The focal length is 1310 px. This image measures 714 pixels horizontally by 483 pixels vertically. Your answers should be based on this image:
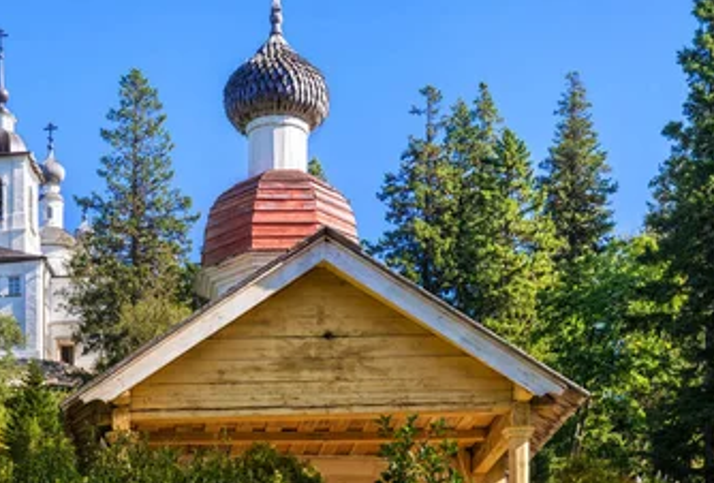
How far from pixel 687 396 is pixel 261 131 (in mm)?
16734

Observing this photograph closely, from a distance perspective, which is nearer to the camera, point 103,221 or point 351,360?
point 351,360

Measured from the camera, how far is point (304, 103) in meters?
20.9

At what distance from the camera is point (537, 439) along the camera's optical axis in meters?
13.0

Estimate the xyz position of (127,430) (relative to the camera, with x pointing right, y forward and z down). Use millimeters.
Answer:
(-2030, 11570, 1669)

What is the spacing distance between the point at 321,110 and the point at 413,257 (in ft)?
73.1

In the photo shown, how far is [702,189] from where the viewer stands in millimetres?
34580

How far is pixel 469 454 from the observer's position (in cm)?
1487

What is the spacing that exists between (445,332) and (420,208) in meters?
32.9

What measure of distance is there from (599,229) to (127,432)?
39.2 metres

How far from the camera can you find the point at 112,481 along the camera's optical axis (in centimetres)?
943

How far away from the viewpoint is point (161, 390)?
11.7 metres

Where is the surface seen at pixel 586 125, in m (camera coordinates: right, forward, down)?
(9.03, 51.44, -4.58)

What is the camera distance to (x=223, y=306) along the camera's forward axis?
11.2m

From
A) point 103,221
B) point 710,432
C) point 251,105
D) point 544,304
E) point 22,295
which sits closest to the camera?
point 251,105

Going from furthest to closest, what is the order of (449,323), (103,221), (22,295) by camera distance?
1. (22,295)
2. (103,221)
3. (449,323)

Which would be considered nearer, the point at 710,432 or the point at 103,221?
the point at 710,432

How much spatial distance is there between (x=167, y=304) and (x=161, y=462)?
39.5 metres

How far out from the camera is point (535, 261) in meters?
43.0

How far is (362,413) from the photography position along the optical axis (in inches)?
459

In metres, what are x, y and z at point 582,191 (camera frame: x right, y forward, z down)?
(8.53, 49.63, -1.91)

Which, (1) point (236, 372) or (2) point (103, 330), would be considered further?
(2) point (103, 330)

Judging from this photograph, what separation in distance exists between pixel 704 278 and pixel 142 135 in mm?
27636
